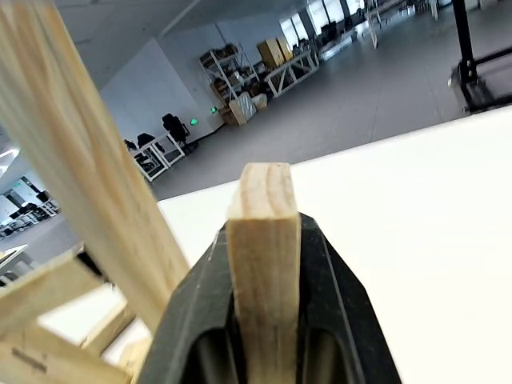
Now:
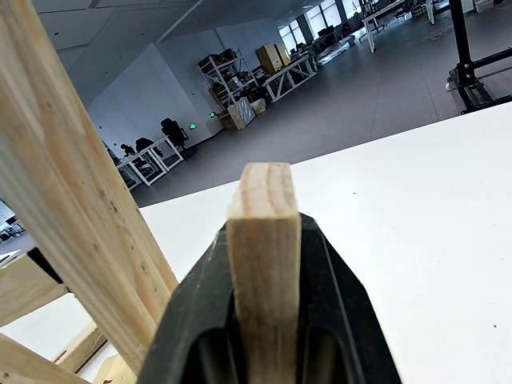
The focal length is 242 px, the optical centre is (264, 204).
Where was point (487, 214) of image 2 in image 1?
[472, 215]
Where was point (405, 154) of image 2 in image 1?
[401, 157]
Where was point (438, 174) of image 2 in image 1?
[431, 176]
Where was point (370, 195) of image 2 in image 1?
[368, 195]
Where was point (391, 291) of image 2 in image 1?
[384, 282]
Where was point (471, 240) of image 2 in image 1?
[456, 238]
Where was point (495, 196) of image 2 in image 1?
[481, 198]
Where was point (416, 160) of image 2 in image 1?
[411, 162]
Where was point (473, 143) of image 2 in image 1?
[464, 147]
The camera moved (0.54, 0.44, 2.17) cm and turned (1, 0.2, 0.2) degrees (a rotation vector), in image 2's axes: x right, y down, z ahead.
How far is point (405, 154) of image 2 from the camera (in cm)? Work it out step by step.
Same point in image 1: (401, 157)
Lens distortion: small
Without the rotation = (401, 157) rotated by (-1, -0.2, -0.2) degrees = (399, 161)
Disparity in y = 161 − 154 = 7 px, too small to triangulate
Depth ≈ 29.7 cm
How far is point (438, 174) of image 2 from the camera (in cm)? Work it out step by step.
Same point in image 1: (431, 176)
Lens distortion: small
Without the rotation = (431, 176) rotated by (-1, -0.2, -0.2) degrees = (429, 180)
Disparity in x = 429 − 438 = -9 px, too small to triangulate
Depth ≈ 24.3 cm
